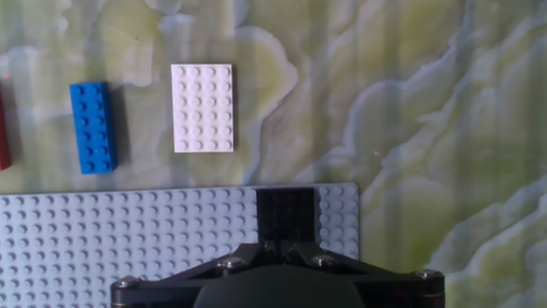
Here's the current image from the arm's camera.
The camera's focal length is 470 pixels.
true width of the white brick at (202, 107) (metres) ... 0.033
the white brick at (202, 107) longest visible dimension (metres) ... 0.047
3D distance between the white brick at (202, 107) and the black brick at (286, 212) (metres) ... 0.073
